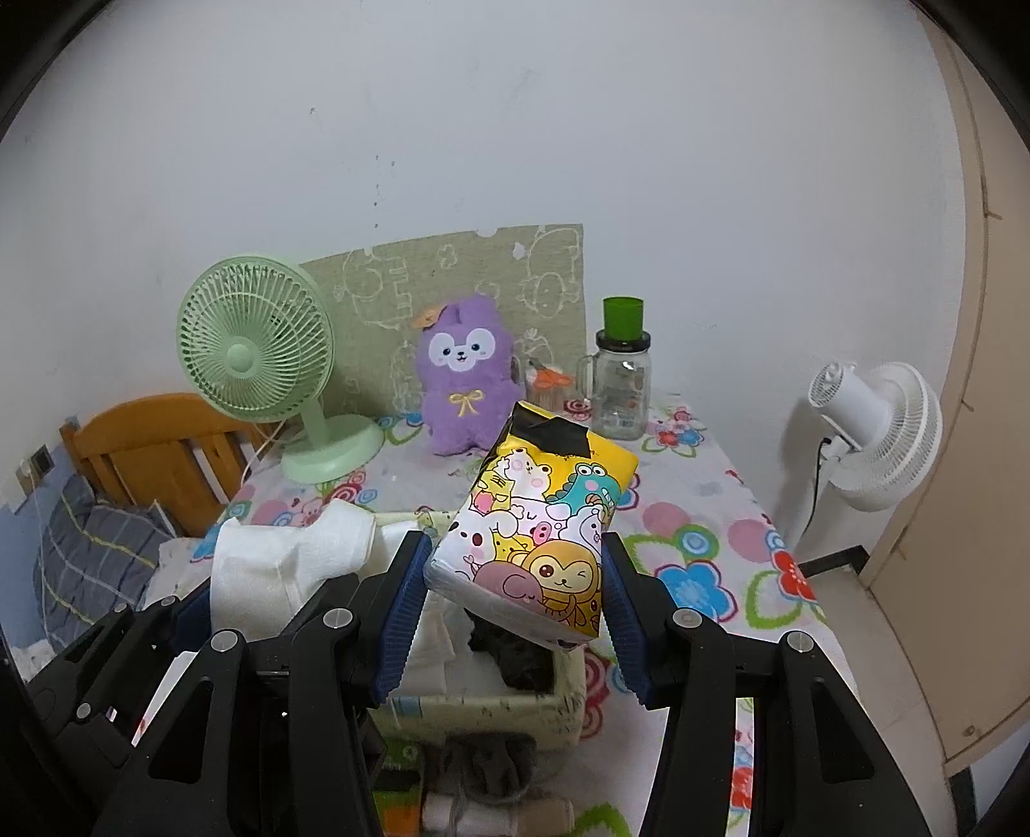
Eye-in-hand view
1. If they were exactly equal in size, which would fill less of the frame: the cartoon-printed packet at (x=520, y=553) or the purple plush toy?
A: the cartoon-printed packet
B: the purple plush toy
B
2. Considering only the cartoon-printed packet at (x=520, y=553) and the purple plush toy, is the purple plush toy in the background or the foreground?
A: the foreground
B: the background
B
3. If the photo is revealed on screen with a downward wipe, which of the cartoon-printed packet at (x=520, y=553) or the purple plush toy shows up first?
A: the cartoon-printed packet
B: the purple plush toy
B
4. If this picture were rotated 90 degrees clockwise, which of the cartoon-printed packet at (x=520, y=553) or the purple plush toy would be further left?
A: the purple plush toy
B: the cartoon-printed packet
B
